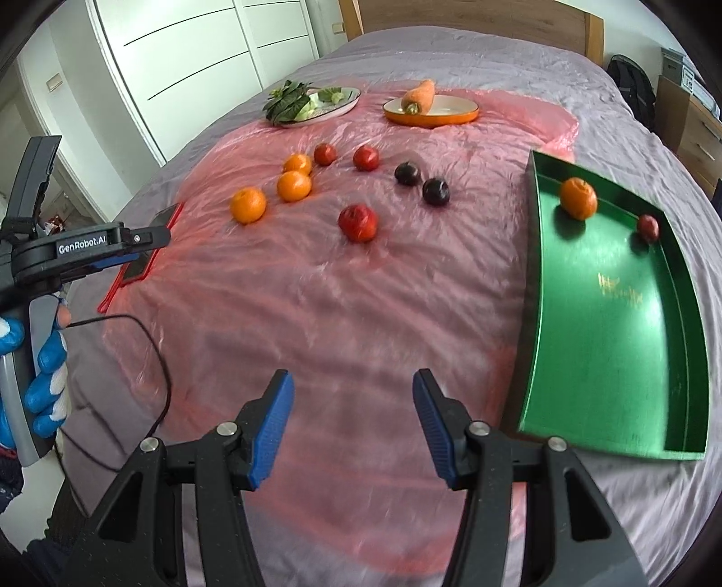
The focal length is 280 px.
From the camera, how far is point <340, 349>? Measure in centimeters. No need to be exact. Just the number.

19

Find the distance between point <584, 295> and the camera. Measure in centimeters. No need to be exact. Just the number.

17

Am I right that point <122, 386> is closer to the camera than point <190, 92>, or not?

Yep.

